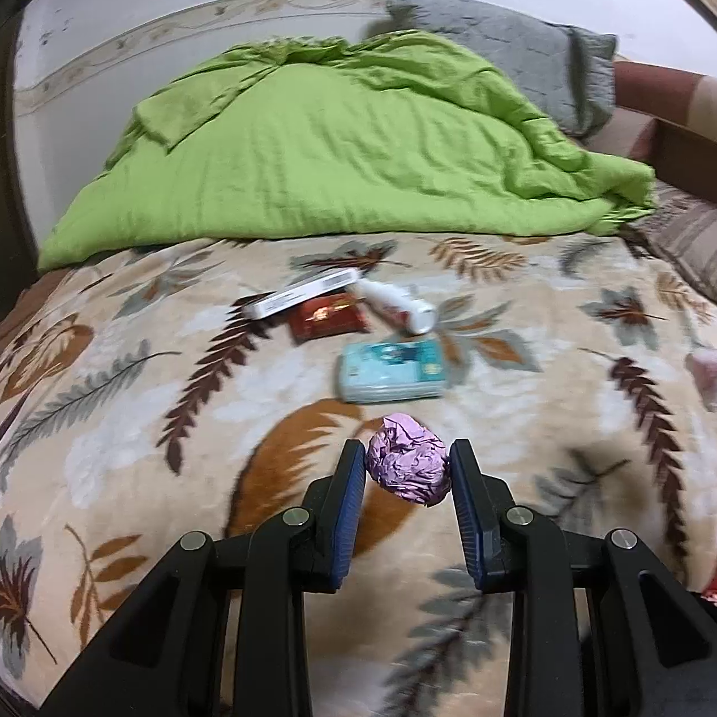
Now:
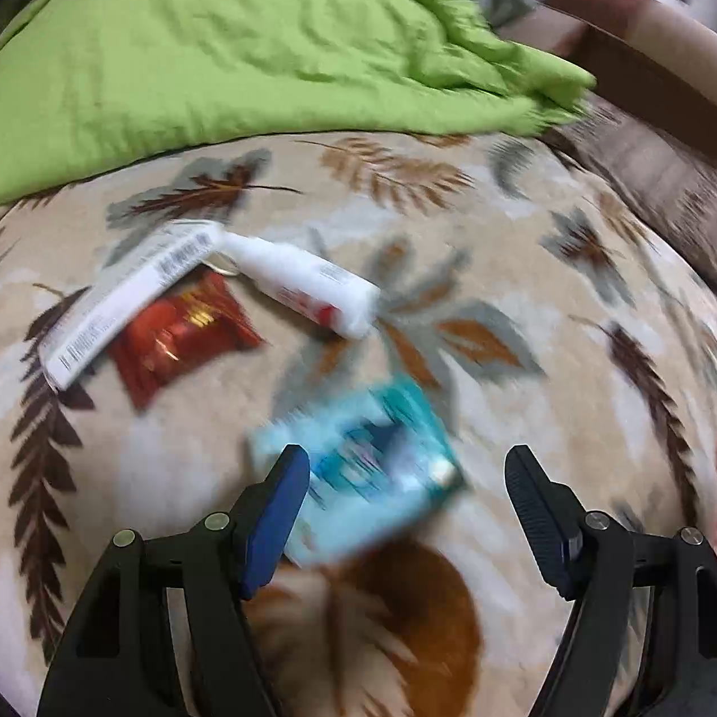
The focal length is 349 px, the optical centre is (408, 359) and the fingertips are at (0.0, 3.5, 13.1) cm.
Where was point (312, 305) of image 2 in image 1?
[398, 312]
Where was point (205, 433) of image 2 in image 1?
[327, 358]
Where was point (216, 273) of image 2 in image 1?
[354, 295]
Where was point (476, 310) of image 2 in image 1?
[501, 333]
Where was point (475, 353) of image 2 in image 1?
[493, 354]
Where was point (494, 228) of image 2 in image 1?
[535, 292]
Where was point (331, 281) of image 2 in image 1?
[410, 302]
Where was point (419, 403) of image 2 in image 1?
[445, 368]
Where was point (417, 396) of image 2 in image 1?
[445, 365]
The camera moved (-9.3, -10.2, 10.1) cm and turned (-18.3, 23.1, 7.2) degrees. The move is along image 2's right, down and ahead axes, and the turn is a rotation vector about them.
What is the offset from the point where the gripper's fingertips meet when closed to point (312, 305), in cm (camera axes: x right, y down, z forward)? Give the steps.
Same point in image 1: (398, 312)
Lens distortion: small
Without the rotation = (398, 312) rotated by (18.3, -23.1, -7.2) degrees = (221, 187)
Disparity in y = 187 − 305 = -118 px
Pixels from centre = 187 − 359 = -172 px
Depth = (focal length × move down − pixels from centre × move ahead) ÷ disparity = (349 × (-10.2) − (-172) × 10.1) ÷ (-118) = (-3559.8 − (-1737.2)) ÷ (-118) = -1822.6 ÷ (-118) = 15.4 cm
Right of the camera ≈ -4.4 cm
Down from the camera ≈ -2.5 cm
Offset = (right, down, depth) − fingertips = (-4.4, -2.5, 15.4) − (0.0, 3.5, 13.1) = (-4.4, -6.0, 2.3) cm
Between the fingers? no
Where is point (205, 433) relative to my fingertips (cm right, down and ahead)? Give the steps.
Same point in image 1: (327, 358)
Lens distortion: significant, but it mostly cancels in the depth
Without the rotation = (327, 358) rotated by (18.3, -23.1, -7.2) degrees = (134, 252)
Disparity in y = 252 − 433 = -181 px
Pixels from centre = 252 − 359 = -107 px
Depth = (focal length × move down − pixels from centre × move ahead) ÷ disparity = (349 × (-10.2) − (-107) × 10.1) ÷ (-181) = (-3559.8 − (-1080.7)) ÷ (-181) = -2479.1 ÷ (-181) = 13.7 cm
Right of the camera ≈ -9.2 cm
Down from the camera ≈ 3.4 cm
Offset = (right, down, depth) − fingertips = (-9.2, 3.4, 13.7) − (0.0, 3.5, 13.1) = (-9.2, -0.1, 0.6) cm
Between the fingers? no
